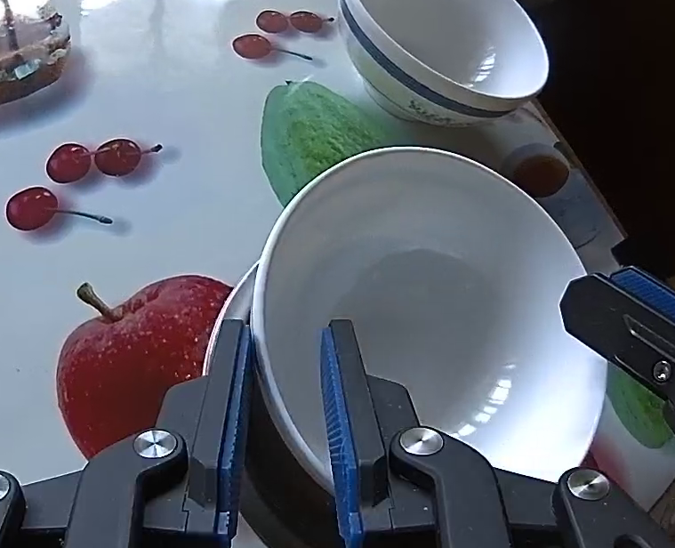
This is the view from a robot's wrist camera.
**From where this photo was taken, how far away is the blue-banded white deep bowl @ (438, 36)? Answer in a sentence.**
The blue-banded white deep bowl @ (438, 36) sits 27.1 centimetres from the camera.

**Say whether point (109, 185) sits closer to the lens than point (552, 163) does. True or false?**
True.

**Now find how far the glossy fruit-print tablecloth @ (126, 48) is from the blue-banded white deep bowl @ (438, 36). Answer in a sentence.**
The real-world distance between the blue-banded white deep bowl @ (438, 36) and the glossy fruit-print tablecloth @ (126, 48) is approximately 16.3 centimetres.

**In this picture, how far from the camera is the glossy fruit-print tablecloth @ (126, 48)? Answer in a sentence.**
Relative to the camera, the glossy fruit-print tablecloth @ (126, 48) sits at a depth of 23.0 centimetres.

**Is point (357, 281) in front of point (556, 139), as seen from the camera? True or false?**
True.

